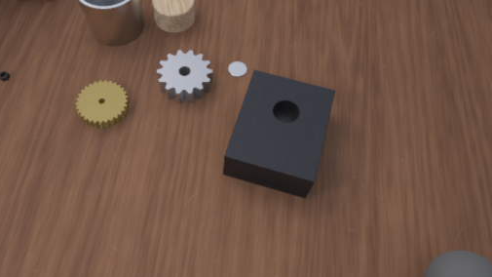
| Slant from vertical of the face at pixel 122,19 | 2° |
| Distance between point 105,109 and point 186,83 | 9 centimeters |
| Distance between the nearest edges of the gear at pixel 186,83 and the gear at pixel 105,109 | 4 centimeters |
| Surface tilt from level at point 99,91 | 0° |
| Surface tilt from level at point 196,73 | 1° |
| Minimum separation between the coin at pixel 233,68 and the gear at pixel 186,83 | 2 centimeters |
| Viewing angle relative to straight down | 31° |
